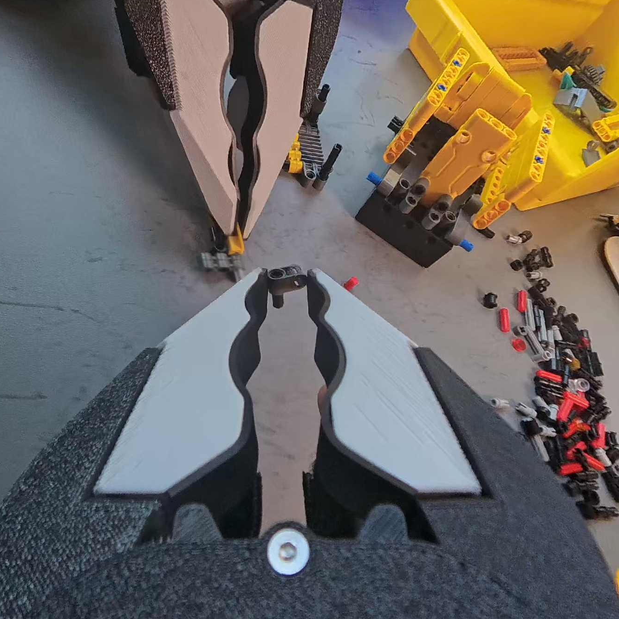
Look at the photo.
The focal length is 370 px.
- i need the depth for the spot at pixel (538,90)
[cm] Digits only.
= 40.0
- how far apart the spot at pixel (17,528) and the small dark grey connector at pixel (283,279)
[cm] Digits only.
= 10.3
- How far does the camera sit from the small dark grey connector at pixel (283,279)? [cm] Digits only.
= 14.2
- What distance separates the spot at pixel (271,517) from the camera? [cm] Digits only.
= 15.3
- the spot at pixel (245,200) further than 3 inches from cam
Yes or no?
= yes
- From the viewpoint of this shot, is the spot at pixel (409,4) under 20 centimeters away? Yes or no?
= no
